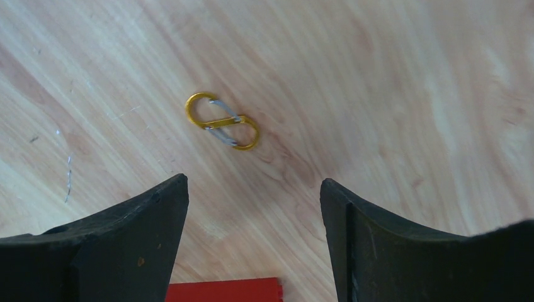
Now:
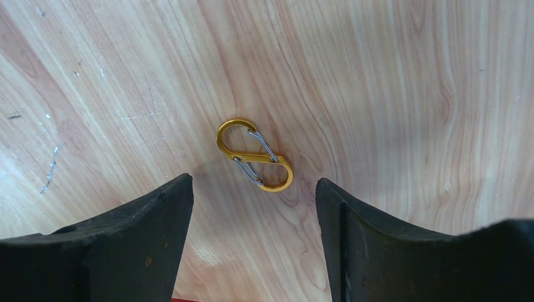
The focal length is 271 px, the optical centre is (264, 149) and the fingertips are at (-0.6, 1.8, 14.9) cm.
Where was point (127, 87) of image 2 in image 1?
[110, 92]
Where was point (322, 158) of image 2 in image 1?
[279, 110]
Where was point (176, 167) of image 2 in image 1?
[163, 150]
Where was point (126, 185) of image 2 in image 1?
[129, 177]
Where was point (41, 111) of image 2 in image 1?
[52, 129]
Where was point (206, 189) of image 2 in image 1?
[193, 164]
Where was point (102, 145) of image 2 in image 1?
[102, 145]
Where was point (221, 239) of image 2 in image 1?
[220, 210]
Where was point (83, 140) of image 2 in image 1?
[87, 145]
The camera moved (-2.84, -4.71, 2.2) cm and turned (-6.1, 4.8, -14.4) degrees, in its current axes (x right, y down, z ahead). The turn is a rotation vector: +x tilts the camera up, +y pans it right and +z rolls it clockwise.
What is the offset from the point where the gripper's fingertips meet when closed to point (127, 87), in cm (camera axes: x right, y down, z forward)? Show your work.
In image 1: (110, 92)
Lens distortion: small
With the camera's turn undone = (110, 92) rotated by (6.1, -4.8, 14.4) degrees = (97, 14)
Parallax in y = 14 - 87 = -73 px
Pixels from centre = 14 - 149 = -135 px
Depth = (focal length × move down - pixels from centre × move ahead) / parallax = (271 × (-4.71) - (-135) × 2.2) / (-73) = (-1276.41 - (-297)) / (-73) = -979.41 / (-73) = 13.4 cm
Right of the camera = (x - centre x) × depth / focal length = (127 - 264) × 13.4 / 271 = -6.8 cm
Down from the camera = (y - centre y) × depth / focal length = (87 - 149) × 13.4 / 271 = -3.1 cm
From the fingertips = (right, down, depth) - fingertips = (-6.8, -3.1, 13.4) - (-0.6, 1.8, 14.9) = (-6.2, -4.9, -1.5) cm
Would closing now pinch that exact spot? no
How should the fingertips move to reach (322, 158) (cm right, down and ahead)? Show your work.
In image 1: (279, 110)
Lens distortion: small
With the camera's turn undone = (279, 110) rotated by (6.1, -4.8, 14.4) degrees = (270, 83)
Parallax in y = 83 - 158 = -75 px
Pixels from centre = 83 - 149 = -66 px
Depth = (focal length × move down - pixels from centre × move ahead) / parallax = (271 × (-4.71) - (-66) × 2.2) / (-75) = (-1276.41 - (-145.2)) / (-75) = -1131.21 / (-75) = 15.1 cm
Right of the camera = (x - centre x) × depth / focal length = (322 - 264) × 15.1 / 271 = 3.2 cm
Down from the camera = (y - centre y) × depth / focal length = (158 - 149) × 15.1 / 271 = 0.5 cm
From the fingertips = (right, down, depth) - fingertips = (3.2, 0.5, 15.1) - (-0.6, 1.8, 14.9) = (3.8, -1.3, 0.2) cm
Would closing now pinch that exact spot? maybe
